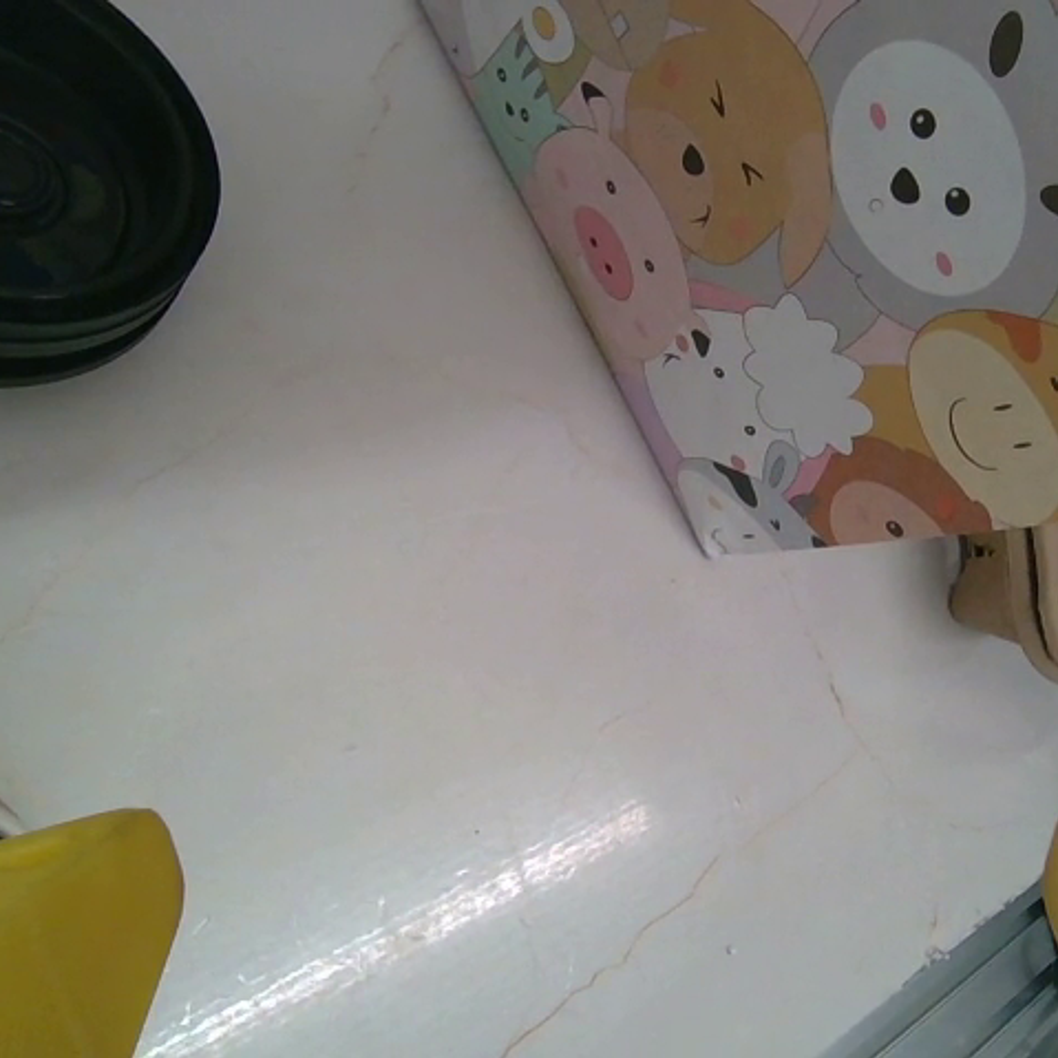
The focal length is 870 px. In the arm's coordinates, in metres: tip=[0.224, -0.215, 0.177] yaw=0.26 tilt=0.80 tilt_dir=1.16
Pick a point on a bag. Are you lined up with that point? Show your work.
Bag: pixel (950, 266)
Spot straight below the gripper: (282, 741)
Gap right in the image ~ 0.095 m
Gap up in the image ~ 0.097 m
Image right, in the arm's axes = (cos(yaw), sin(yaw)) = (cos(0.26), sin(0.26)) = (0.966, 0.257)
Image up, in the arm's axes = (-sin(yaw), cos(yaw)) = (-0.257, 0.966)
Move = gap right * image right + gap up * image up = 0.095 * (0.966, 0.257) + 0.097 * (-0.257, 0.966) = (0.067, 0.118) m
New position = tip + move = (0.224, -0.215) + (0.067, 0.118) = (0.291, -0.097) m
Distance to move = sqrt(0.067**2 + 0.118**2) = 0.136 m
Lined up (within 0.02 m)? 0.136 >= 0.02, so no
